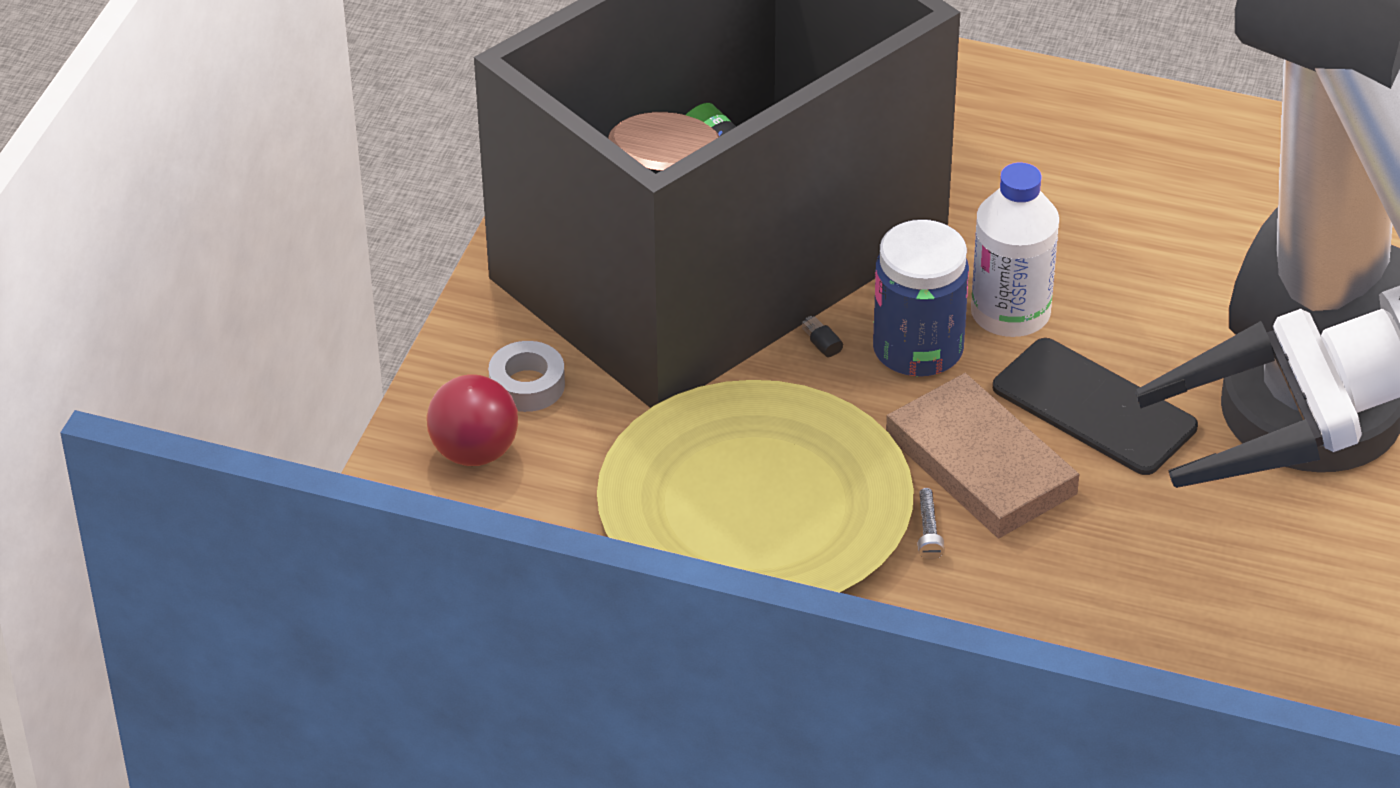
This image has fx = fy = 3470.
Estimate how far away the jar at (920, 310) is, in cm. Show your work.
Actual size ≈ 11.7 cm
Edge pixels: (918, 375), (924, 220)
Apparent size = √((924 − 918)² + (375 − 220)²) = 155 px
Depth = focal length × actual size / apparent size = 3470 × 11.7 / 155 = 261.9 cm
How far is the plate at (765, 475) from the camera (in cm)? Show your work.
Actual size ≈ 22.4 cm
Edge pixels: (616, 440), (911, 510)
Apparent size = √((911 − 616)² + (510 − 440)²) = 303 px
Depth = focal length × actual size / apparent size = 3470 × 22.4 / 303 = 256.5 cm
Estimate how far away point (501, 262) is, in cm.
265.3
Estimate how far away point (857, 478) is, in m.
2.517
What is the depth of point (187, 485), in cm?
205.5
